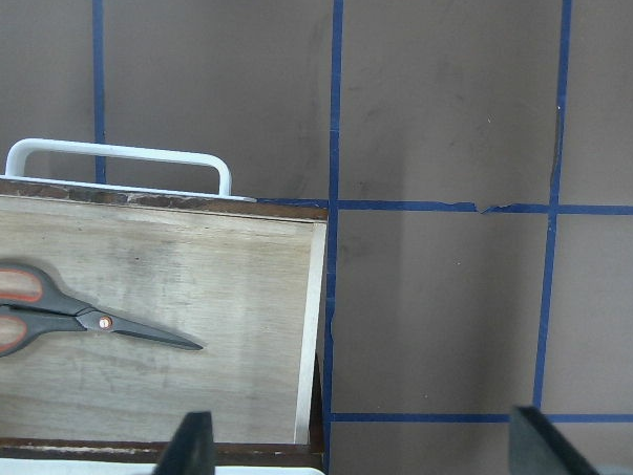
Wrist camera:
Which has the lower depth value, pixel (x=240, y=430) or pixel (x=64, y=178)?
pixel (x=240, y=430)
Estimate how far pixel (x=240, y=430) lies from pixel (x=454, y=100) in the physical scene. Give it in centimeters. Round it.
38
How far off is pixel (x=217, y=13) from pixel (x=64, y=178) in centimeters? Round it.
24
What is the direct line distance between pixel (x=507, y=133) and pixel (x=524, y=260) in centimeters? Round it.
14
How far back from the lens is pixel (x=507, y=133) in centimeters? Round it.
51
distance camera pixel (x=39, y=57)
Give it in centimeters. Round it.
50
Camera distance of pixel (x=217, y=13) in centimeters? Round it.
50
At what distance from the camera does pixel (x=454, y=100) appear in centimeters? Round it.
51
